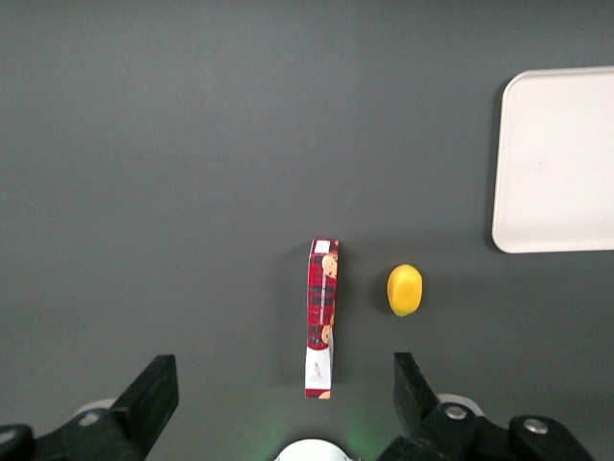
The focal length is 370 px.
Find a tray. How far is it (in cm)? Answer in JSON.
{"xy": [556, 158], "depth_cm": 55.8}
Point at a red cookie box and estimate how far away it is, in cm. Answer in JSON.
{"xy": [322, 317], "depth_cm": 53.8}
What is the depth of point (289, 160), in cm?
57.2
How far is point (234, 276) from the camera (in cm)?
62.0
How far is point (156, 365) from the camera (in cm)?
13.6
